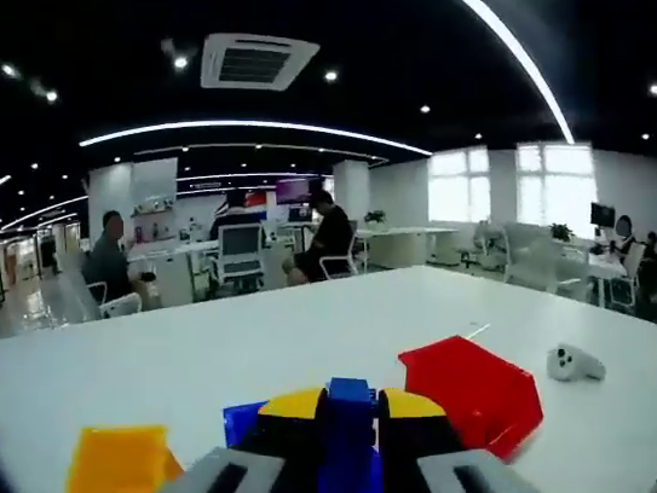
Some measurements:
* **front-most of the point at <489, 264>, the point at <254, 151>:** the point at <489, 264>
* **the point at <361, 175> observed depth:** 5.78 m
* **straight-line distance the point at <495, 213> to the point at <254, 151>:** 4.96 m
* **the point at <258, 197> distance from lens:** 5.00 m
